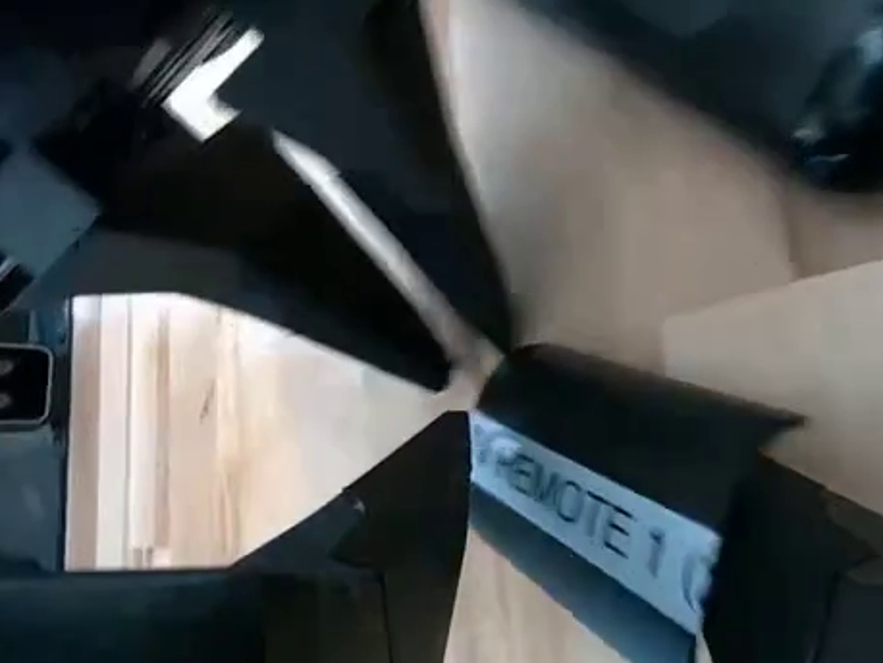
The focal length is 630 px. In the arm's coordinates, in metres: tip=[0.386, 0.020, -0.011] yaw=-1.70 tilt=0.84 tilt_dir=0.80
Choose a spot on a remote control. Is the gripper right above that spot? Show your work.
Remote control: at (617, 515)
Going straight down, the gripper lands at: (564, 436)
Gap right in the picture ≈ 0.017 m
Gap up in the picture ≈ -0.010 m
Picture right, in the arm's axes = (cos(yaw), sin(yaw)) = (cos(-1.70), sin(-1.70)) = (-0.129, -0.992)
Picture up, in the arm's axes = (-sin(yaw), cos(yaw)) = (0.992, -0.129)
Move = gap right × picture right + gap up × picture up = 0.017 × (-0.129, -0.992) + (-0.010) × (0.992, -0.129) = (-0.012, -0.016) m
Goal = tip + move = (0.386, 0.020) + (-0.012, -0.016) = (0.374, 0.004) m
Length of the move = √((-0.012)² + (-0.016)²) = 0.02000 m
Lined up (within 0.02 m)? 0.02000 ≥ 0.02, so no
